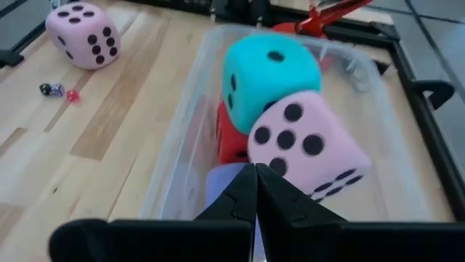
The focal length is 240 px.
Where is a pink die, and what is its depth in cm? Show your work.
Position in the image: (81, 28)
Edge pixels: (65, 53), (105, 13)
Size in the image = sqrt((105 - 65)^2 + (53 - 13)^2) = 57 px
Real size ≈ 9.2 cm
Distance from the camera = focal length * real size / size in the image = 240 * 9.2 / 57 = 38.7 cm
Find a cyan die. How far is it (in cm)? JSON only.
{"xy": [272, 69], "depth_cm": 21.1}
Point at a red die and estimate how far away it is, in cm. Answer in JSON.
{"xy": [231, 138], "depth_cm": 26.3}
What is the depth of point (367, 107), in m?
0.434
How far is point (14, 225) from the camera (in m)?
0.262
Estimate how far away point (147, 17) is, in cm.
52.2
